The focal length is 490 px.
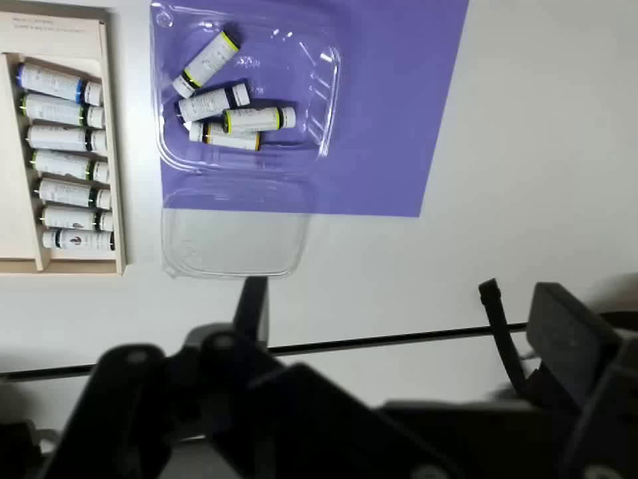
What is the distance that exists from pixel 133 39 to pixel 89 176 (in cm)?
15.3

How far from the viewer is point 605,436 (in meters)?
0.08

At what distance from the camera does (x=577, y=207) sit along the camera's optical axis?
0.69 m

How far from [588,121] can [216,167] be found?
46.9 centimetres

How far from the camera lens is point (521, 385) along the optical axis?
813 mm

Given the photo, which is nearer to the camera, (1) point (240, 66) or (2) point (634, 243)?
(1) point (240, 66)

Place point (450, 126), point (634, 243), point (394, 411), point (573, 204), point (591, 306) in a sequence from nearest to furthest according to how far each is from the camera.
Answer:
point (394, 411), point (450, 126), point (573, 204), point (634, 243), point (591, 306)

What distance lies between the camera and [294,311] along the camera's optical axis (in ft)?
2.27

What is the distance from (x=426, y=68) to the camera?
1.821 ft

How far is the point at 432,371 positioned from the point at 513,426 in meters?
0.75

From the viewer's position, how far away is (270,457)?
3.89 inches

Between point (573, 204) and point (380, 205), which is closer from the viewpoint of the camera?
point (380, 205)

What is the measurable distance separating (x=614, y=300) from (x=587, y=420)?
832 mm

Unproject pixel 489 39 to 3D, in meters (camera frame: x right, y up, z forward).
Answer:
(0.191, 0.225, 0.553)

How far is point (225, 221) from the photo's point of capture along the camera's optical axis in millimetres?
605

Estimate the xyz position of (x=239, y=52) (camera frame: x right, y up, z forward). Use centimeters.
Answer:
(-8.4, 19.7, 51.2)

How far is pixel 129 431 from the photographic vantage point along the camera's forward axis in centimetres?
8.6

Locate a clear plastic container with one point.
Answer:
(288, 76)

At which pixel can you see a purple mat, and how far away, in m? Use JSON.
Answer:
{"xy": [391, 119], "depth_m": 0.577}
